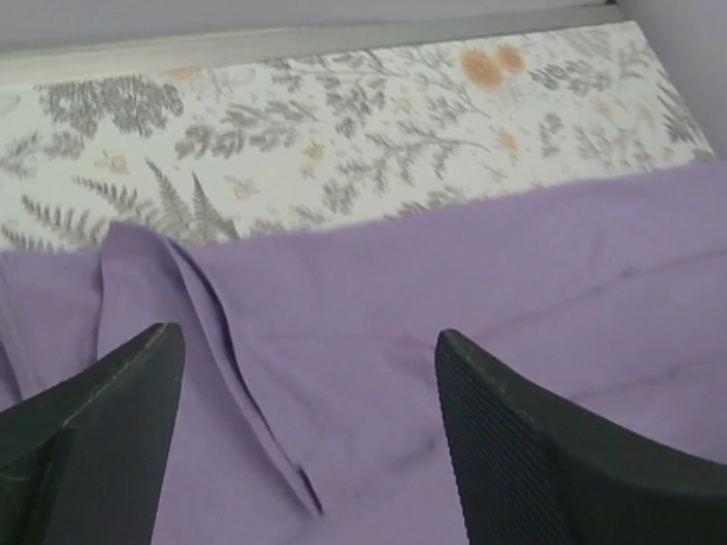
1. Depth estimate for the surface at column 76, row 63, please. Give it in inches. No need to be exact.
About 15 in.
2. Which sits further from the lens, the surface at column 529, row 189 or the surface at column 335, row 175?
The surface at column 529, row 189.
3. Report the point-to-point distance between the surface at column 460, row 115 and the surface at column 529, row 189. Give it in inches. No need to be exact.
About 3 in.
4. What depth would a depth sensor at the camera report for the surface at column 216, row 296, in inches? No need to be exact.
About 13 in.
